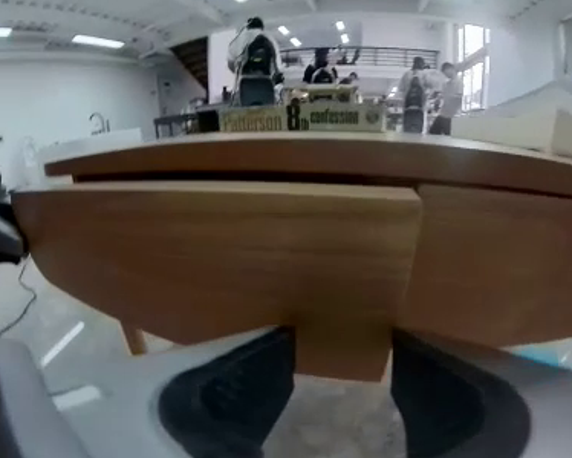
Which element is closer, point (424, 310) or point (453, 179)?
point (453, 179)

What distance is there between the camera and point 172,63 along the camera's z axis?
482.8 cm

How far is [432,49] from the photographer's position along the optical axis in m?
3.183

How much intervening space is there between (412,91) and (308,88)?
240.0 centimetres

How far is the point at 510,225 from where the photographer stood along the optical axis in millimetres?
78

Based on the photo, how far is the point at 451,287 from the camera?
101 millimetres

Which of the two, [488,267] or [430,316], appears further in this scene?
[430,316]

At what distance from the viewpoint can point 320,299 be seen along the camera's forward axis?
99 mm

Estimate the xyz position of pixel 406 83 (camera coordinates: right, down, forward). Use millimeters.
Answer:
(1595, -2052, 2566)

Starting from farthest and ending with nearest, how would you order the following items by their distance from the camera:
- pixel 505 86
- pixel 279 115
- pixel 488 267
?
pixel 505 86
pixel 279 115
pixel 488 267

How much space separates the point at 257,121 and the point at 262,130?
0.052 ft

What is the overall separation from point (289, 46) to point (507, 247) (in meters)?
5.428

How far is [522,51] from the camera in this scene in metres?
1.929

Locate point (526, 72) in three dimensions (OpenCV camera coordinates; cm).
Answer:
(382.4, -261.8, 199.1)

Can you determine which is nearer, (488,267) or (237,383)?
(237,383)

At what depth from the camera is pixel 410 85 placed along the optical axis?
2473 millimetres

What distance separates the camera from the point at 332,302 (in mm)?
98

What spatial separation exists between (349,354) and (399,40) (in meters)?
5.323

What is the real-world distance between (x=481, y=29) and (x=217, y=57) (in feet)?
17.963

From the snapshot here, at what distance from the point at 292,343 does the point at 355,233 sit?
0.057 meters

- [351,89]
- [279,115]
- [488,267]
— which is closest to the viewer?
[488,267]

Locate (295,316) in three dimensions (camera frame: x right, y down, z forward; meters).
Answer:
(0.004, 0.041, 0.105)

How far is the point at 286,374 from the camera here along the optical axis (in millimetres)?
95
